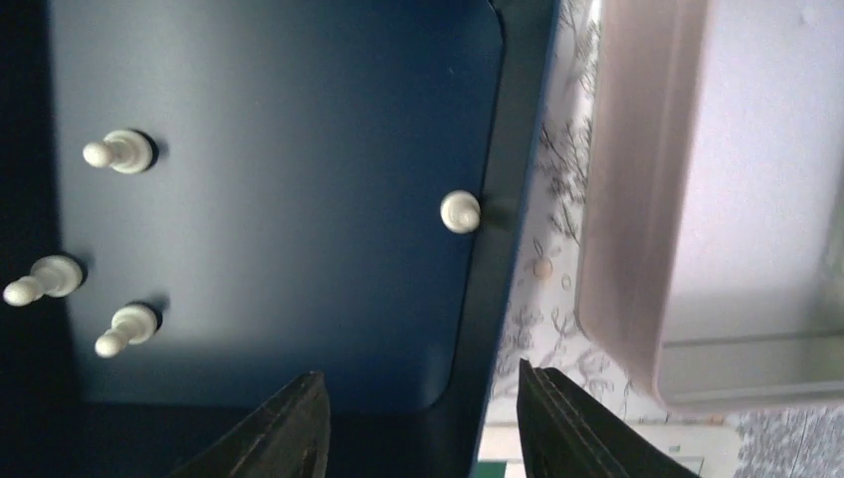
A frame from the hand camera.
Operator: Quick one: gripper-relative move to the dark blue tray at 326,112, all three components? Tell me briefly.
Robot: Should be 4.1 cm left, 4.7 cm up and 9.4 cm forward.
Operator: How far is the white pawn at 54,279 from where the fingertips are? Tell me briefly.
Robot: 15.7 cm.
